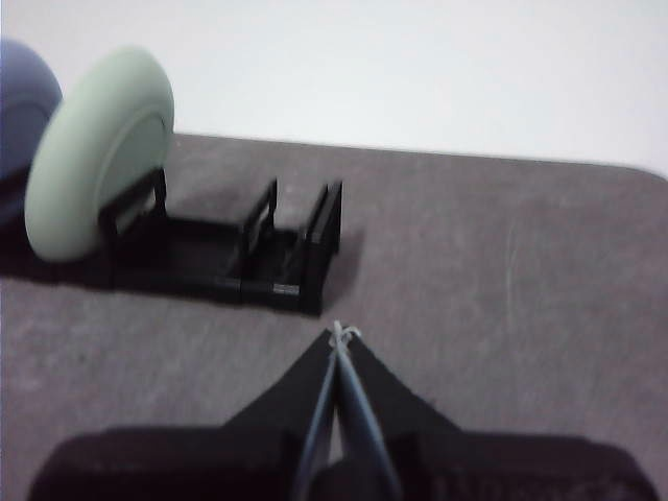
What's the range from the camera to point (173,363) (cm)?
I'd say 34 centimetres.
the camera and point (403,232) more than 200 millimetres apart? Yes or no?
Yes
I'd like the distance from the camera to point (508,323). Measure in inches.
Point (508,323) sits about 15 inches away.
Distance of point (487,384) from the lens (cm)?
The camera is 33 centimetres from point (487,384).
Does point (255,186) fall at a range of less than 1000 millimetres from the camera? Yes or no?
Yes
